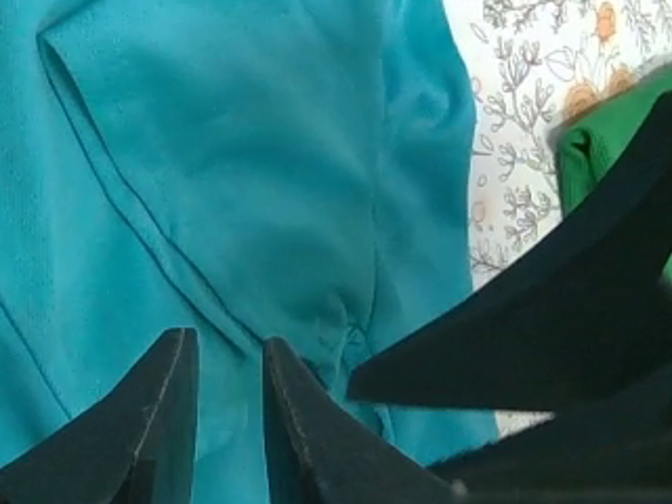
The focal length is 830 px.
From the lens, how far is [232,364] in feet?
0.857

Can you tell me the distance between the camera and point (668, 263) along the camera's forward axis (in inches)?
9.91

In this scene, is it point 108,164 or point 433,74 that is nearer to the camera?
point 108,164

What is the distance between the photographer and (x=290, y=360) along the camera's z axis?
4.99 inches

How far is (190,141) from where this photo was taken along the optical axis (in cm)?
24.8

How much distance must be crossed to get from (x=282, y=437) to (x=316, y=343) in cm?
19.1

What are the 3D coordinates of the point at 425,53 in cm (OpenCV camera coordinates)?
(3.3, -7.6, 32.2)

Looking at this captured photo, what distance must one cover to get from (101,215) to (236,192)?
0.047 meters

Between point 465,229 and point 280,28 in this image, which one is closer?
point 280,28

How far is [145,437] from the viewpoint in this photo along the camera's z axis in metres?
0.092

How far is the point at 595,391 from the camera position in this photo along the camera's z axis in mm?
255

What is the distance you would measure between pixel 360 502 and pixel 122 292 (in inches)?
6.82

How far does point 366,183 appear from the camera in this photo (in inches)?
11.89

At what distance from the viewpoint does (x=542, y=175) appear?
1.328 ft

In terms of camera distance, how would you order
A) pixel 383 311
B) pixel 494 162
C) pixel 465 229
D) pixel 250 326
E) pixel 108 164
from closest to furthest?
pixel 108 164
pixel 250 326
pixel 383 311
pixel 465 229
pixel 494 162

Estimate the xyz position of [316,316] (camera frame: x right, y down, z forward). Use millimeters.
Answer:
(-7, 22, 286)

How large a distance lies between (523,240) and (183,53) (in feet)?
0.691

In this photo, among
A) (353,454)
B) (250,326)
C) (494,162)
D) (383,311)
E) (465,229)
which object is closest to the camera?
(353,454)

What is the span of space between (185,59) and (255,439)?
12.5cm

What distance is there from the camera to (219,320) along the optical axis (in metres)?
0.257

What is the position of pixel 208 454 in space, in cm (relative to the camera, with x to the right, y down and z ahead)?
(-4.1, 6.5, 26.2)

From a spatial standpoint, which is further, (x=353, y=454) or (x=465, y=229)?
(x=465, y=229)

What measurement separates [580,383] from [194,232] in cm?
12.4
